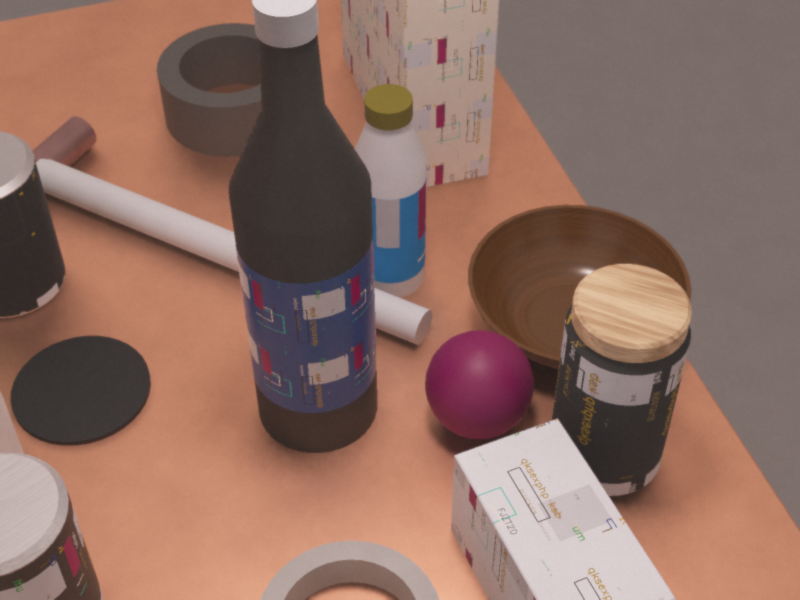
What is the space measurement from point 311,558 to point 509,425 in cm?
14.5

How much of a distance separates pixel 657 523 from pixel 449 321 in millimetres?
201

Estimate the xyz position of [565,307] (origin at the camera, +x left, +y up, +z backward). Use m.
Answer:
(-0.113, -0.005, -0.851)

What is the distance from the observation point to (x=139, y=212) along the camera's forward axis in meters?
0.89

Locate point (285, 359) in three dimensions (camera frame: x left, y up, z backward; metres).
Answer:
(0.065, -0.034, -0.711)

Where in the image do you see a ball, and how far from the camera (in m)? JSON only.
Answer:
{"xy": [479, 384], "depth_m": 0.733}

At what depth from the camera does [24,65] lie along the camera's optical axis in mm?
1052

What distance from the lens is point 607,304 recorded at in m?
0.67

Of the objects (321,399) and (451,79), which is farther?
(451,79)

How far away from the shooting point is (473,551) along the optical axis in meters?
0.70

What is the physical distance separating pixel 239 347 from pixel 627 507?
274 mm

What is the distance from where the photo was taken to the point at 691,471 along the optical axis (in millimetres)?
761

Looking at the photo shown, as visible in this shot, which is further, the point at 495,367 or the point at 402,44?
the point at 402,44

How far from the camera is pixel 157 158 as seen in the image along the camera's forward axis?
96.7 cm

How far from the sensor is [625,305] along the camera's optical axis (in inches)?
26.35

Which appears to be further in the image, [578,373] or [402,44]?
[402,44]

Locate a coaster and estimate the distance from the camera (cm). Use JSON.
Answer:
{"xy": [80, 390], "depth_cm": 80.2}

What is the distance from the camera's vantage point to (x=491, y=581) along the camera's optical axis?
26.93 inches

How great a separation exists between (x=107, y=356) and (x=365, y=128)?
22.8 centimetres
